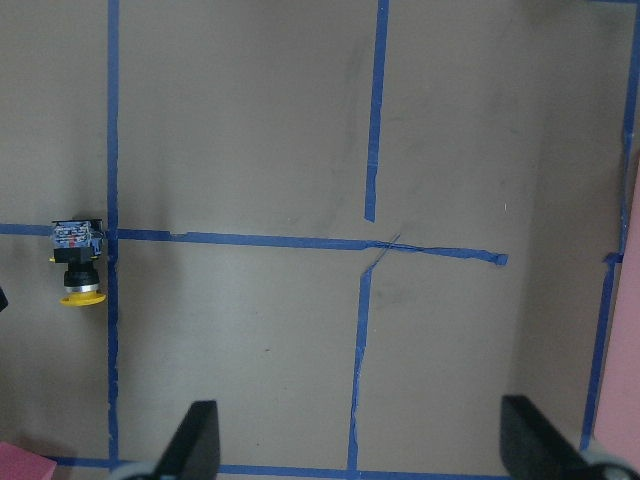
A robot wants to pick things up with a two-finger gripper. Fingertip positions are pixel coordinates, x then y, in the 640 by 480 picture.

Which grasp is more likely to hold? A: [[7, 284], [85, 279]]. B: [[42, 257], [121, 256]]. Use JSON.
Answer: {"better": "B", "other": "finger_hits_object"}

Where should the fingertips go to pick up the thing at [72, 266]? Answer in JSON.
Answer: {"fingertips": [[44, 260], [122, 254]]}

